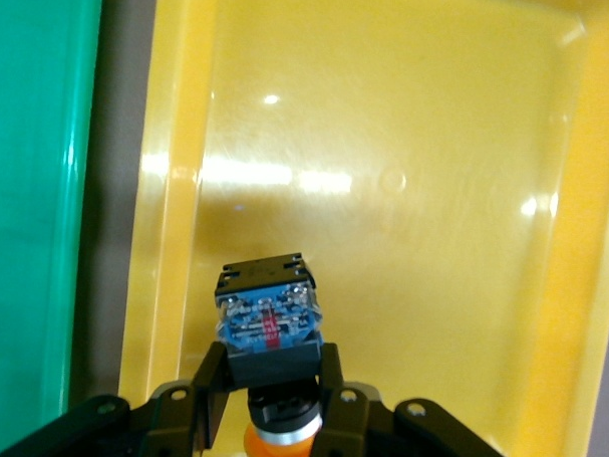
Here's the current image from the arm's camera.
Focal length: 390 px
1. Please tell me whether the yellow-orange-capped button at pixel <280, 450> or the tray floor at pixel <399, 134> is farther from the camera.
tray floor
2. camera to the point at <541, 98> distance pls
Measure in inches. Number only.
9
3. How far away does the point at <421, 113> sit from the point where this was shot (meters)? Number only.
0.22
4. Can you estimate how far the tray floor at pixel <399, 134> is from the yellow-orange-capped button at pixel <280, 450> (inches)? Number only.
7
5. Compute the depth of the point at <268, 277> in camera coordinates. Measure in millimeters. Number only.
148
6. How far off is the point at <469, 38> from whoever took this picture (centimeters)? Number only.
23
